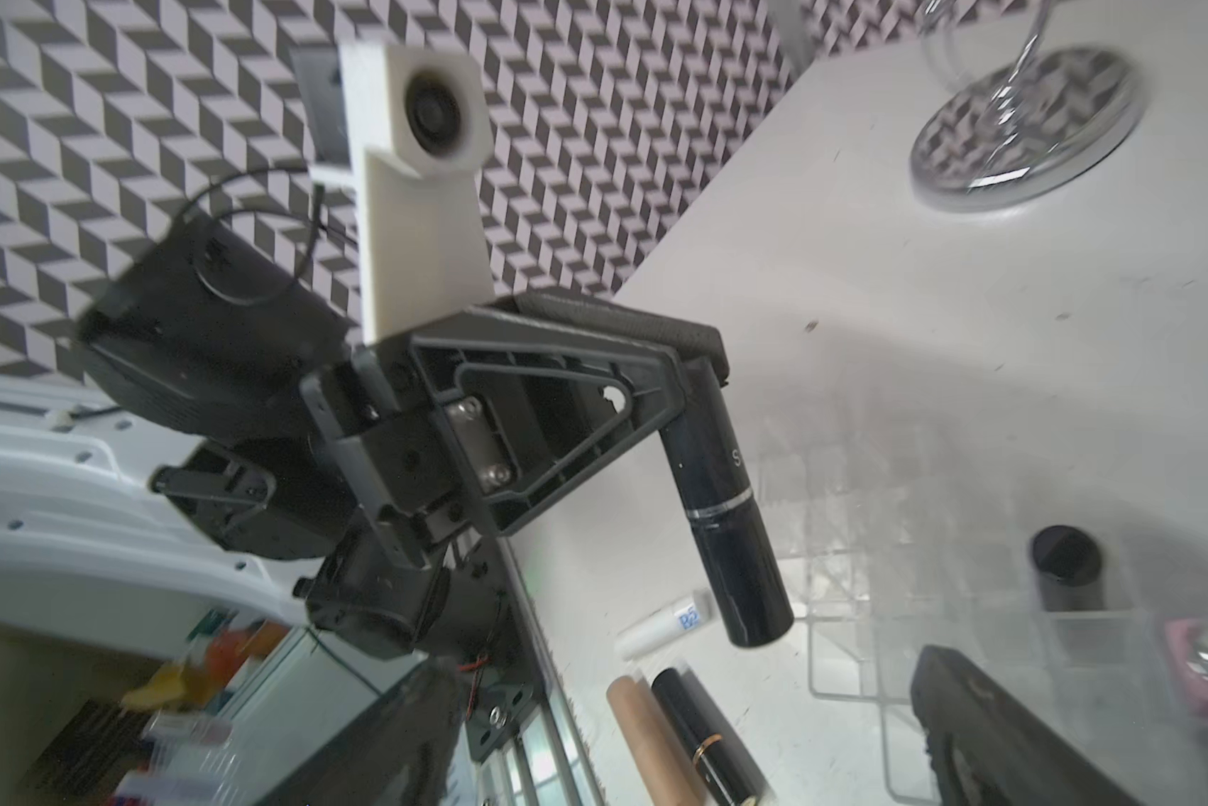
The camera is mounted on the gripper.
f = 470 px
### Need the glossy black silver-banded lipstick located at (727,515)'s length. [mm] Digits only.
63

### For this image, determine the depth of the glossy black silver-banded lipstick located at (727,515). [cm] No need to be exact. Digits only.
12

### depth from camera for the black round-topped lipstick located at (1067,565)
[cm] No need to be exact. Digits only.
16

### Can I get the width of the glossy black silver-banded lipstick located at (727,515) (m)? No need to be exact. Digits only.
0.02

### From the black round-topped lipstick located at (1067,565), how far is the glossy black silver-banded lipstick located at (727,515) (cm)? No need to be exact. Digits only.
13

